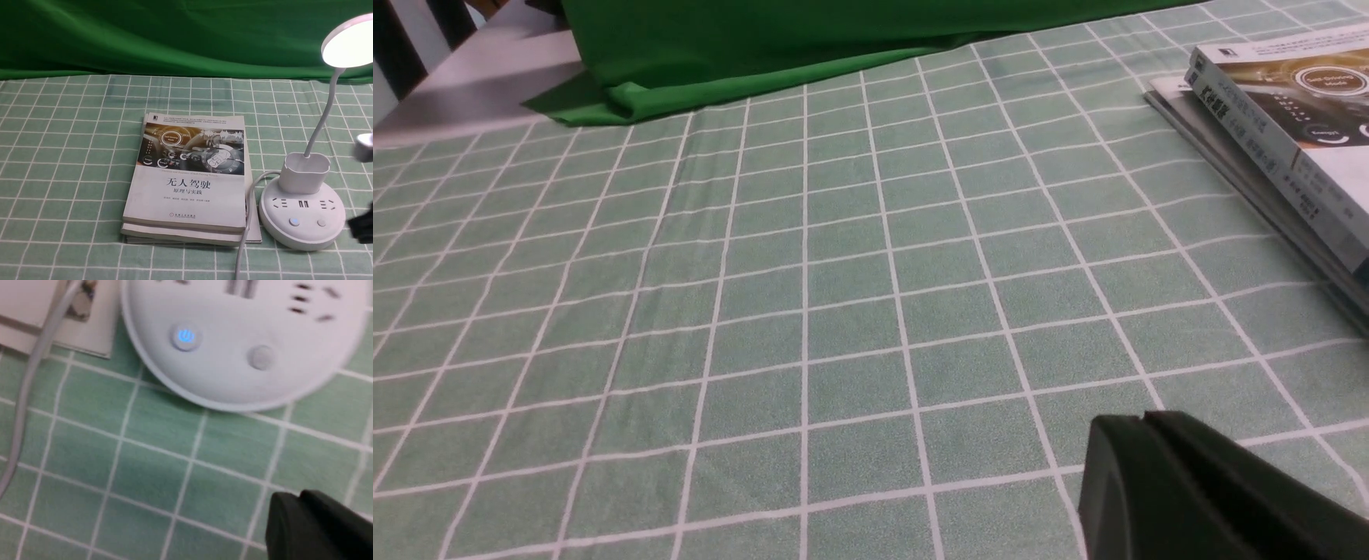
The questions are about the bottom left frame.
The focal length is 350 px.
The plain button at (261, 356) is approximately 14 mm in width.
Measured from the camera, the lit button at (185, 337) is 194 mm away.
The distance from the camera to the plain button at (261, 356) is 190 mm.
